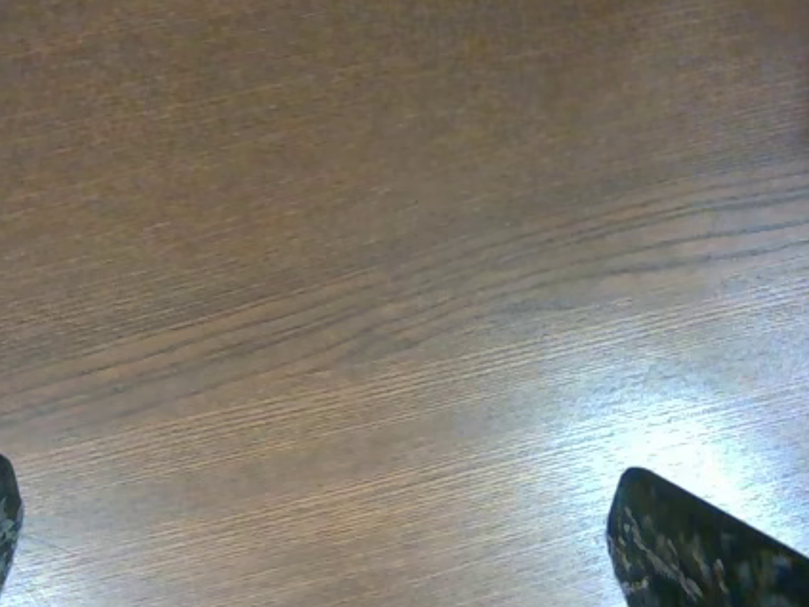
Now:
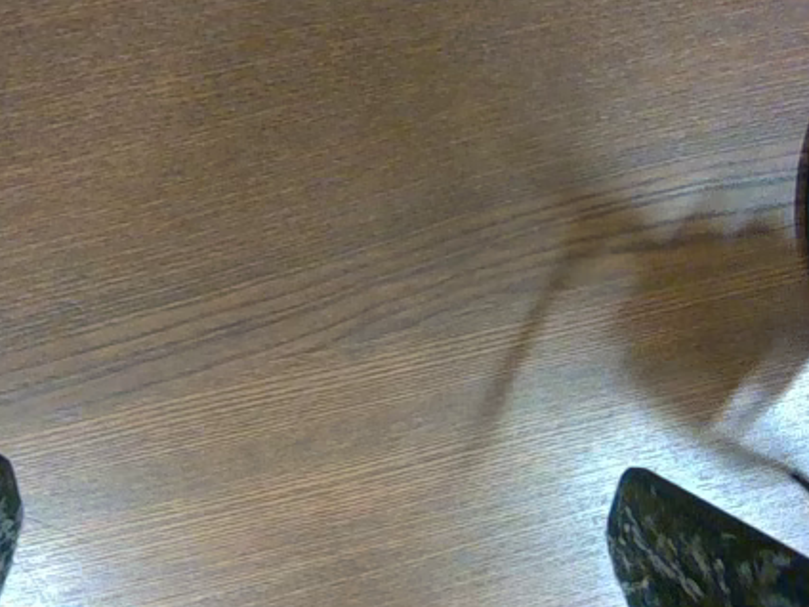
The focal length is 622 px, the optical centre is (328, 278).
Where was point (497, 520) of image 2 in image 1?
[499, 539]
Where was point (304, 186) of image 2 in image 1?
[306, 208]
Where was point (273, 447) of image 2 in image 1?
[276, 467]
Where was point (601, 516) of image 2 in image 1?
[603, 532]
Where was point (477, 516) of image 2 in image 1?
[480, 535]
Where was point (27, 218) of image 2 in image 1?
[34, 241]
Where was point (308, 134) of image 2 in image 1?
[310, 158]
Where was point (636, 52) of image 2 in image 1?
[632, 77]
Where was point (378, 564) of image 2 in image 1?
[381, 584]
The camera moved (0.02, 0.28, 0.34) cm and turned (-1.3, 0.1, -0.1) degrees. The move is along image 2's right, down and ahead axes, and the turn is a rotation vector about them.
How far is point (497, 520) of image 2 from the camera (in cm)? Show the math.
Match in image 1: (499, 539)
Lens distortion: small
Without the rotation = (499, 539) rotated by (1.3, -0.1, 0.1) degrees = (496, 523)
Parallax in y = 523 - 520 = 3 px, too small to triangulate
Depth: about 28.3 cm
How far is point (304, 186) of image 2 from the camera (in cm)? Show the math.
Match in image 1: (306, 208)
Lens distortion: small
Without the rotation = (306, 208) rotated by (1.3, -0.1, 0.1) degrees = (305, 194)
Parallax in y = 194 - 186 = 8 px, too small to triangulate
Depth: about 24.6 cm
